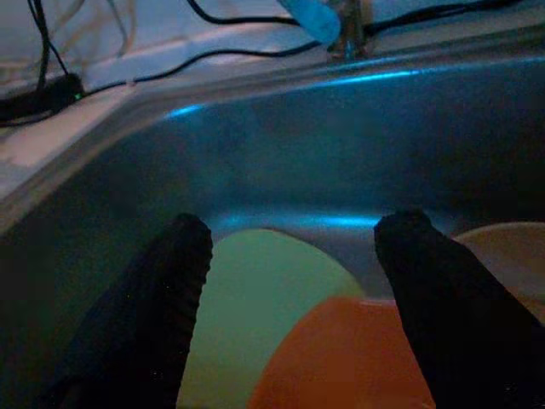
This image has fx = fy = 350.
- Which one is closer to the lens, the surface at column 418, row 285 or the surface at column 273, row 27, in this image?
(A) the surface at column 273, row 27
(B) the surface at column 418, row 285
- B
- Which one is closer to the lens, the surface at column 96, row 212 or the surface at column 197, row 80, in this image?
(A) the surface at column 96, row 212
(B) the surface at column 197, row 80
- A
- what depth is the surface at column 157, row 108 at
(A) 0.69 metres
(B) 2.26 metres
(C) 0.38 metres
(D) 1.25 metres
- C
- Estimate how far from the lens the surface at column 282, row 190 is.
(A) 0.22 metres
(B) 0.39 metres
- B
